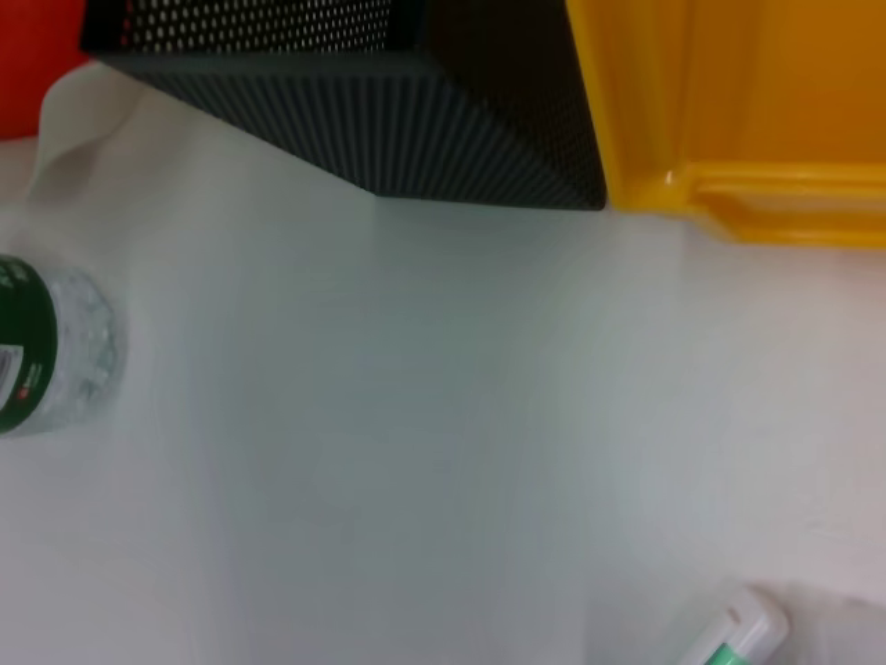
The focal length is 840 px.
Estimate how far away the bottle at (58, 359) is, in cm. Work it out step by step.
Actual span ~ 5.1 cm
Opposite edges: (58, 269), (58, 427)
Span in pixels = 427 - 269 = 158 px
Depth = focal length * actual span / span in pixels = 840 * 5.1 / 158 = 27.1 cm
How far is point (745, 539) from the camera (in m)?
0.20
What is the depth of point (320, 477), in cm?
24.8
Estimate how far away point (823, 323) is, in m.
0.20
